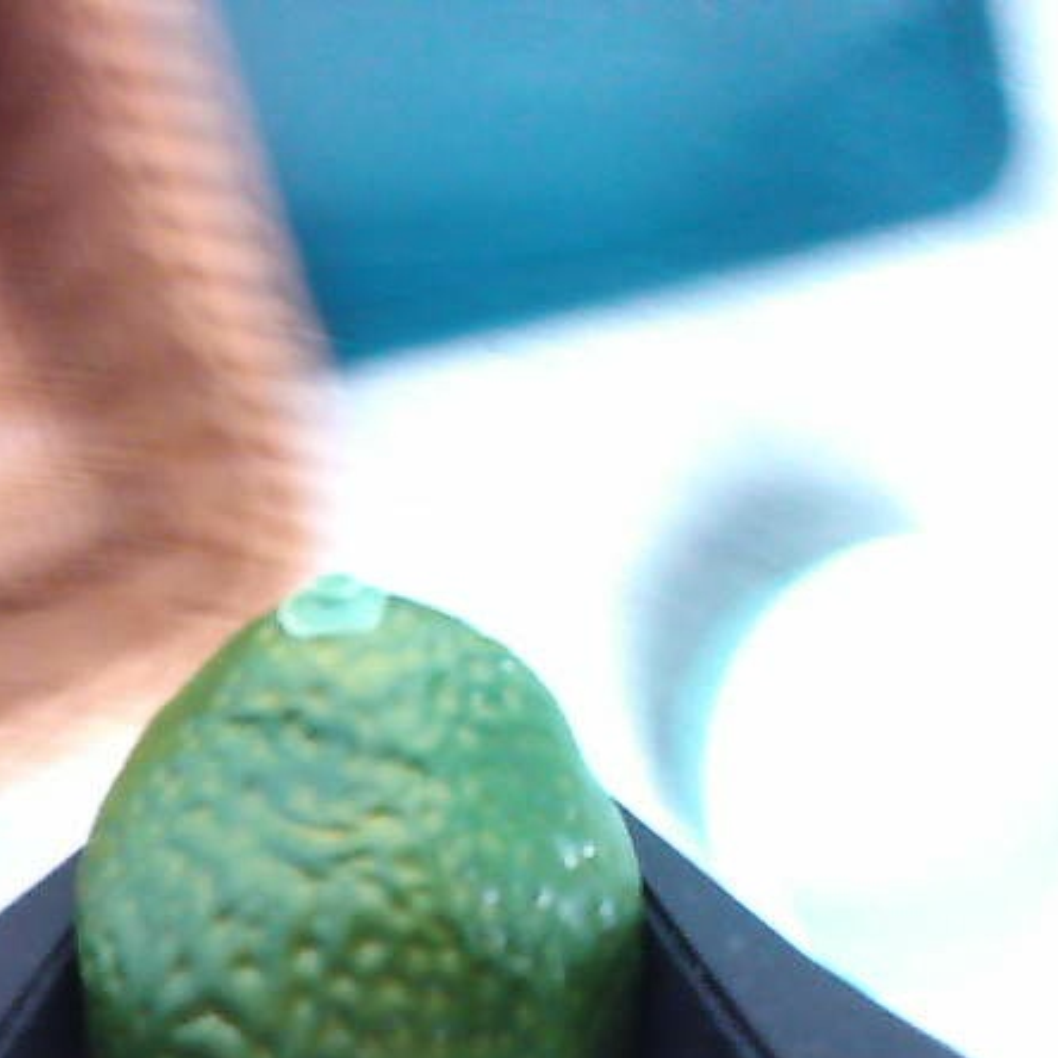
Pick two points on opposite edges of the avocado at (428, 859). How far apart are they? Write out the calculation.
Real size ~ 4.6 cm
Edges: (82, 859), (637, 859)
Size in pixels = 637 - 82 = 555 px
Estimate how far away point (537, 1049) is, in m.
0.077
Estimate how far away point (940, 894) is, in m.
0.341
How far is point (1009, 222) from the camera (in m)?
0.351
